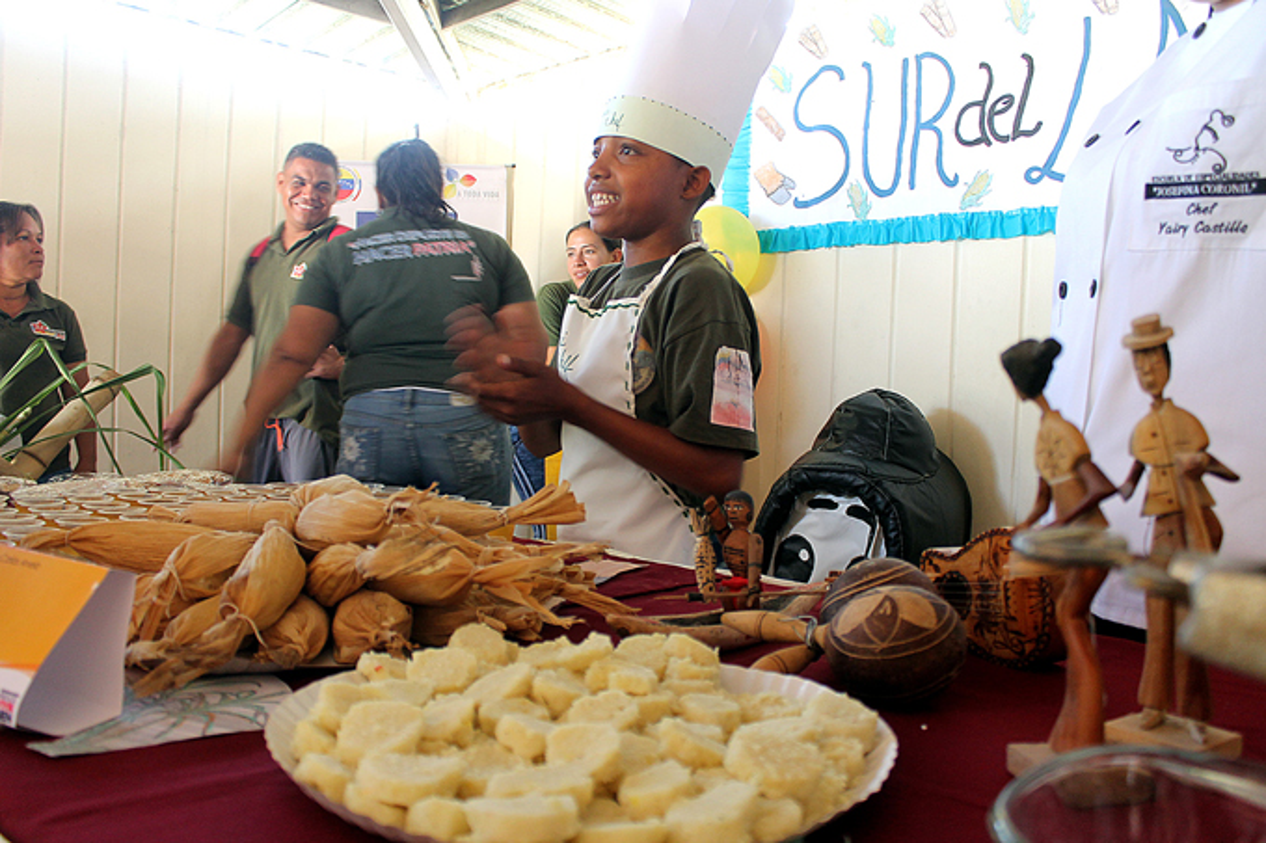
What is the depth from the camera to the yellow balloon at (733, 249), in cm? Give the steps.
Edges: (699, 210), (756, 271)
Real span parallel to the image plane ≈ 32.4 cm
Apparent span = √((756 − 699)² + (271 − 210)²) = 83 px
Focal length ≈ 820 px
Distance from the camera = focal length × real span ÷ apparent span = 820 × 32.4 ÷ 83 = 320.1 cm
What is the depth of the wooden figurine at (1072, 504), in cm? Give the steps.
Edges: (1048, 338), (1095, 746)
Real span parallel to the image plane ≈ 23.0 cm
Apparent span = √((1095 − 1048)² + (746 − 338)²) = 411 px
Distance from the camera = focal length × real span ÷ apparent span = 820 × 23.0 ÷ 411 = 45.9 cm
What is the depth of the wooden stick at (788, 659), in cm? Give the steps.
Edges: (752, 668), (816, 651)
Real span parallel to the image plane ≈ 5.3 cm
Apparent span = √((816 − 752)² + (668 − 651)²) = 66 px
Distance from the camera = focal length × real span ÷ apparent span = 820 × 5.3 ÷ 66 = 65.8 cm
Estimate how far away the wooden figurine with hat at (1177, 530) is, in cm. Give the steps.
Edges: (1159, 314), (1150, 729)
Real span parallel to the image plane ≈ 22.6 cm
Apparent span = √((1159 − 1150)² + (729 − 314)²) = 415 px
Distance from the camera = focal length × real span ÷ apparent span = 820 × 22.6 ÷ 415 = 44.7 cm
